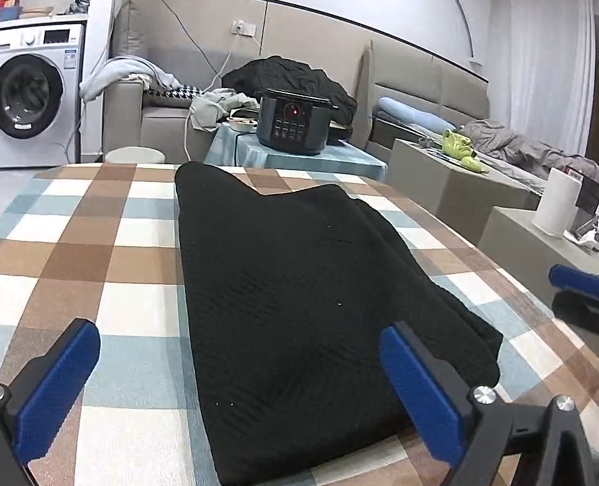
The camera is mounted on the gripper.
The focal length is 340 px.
Query: The spot at pixel (210, 79) is how far from the cloth at (302, 296)? Roughly is fine. Answer in a sentence.
Result: That's roughly 2.5 meters.
Query: The cloth at (302, 296) closer than 0.18 meters to the lens? Yes or no?
Result: no
Query: please estimate depth for the spot at pixel (304, 43)
Roughly is fine. Answer in a sentence.
Result: The spot at pixel (304, 43) sits about 2.5 meters away.
Query: Compute the norm of the vector from the spot at pixel (304, 43) to the spot at pixel (219, 418). Roughly is fine. Tell me briefly.
Result: ~2.9 meters
Query: quick q: the spot at pixel (219, 418) under 0.32 meters from the cam? Yes or no?
Result: yes
Query: From the camera, how far is the spot at pixel (376, 289)? Roughly is fine. Tell me briefly.
Result: 0.3 meters or so.
Query: What's the z-distance of the spot at pixel (132, 263) from the camera? Roughly is fine. Answer in a sentence.
Result: That's 0.3 meters.
Query: Compute the depth of the spot at pixel (210, 79) in camera coordinates. Roughly is fine. Tell me briefly.
Result: Somewhere near 2.3 meters.
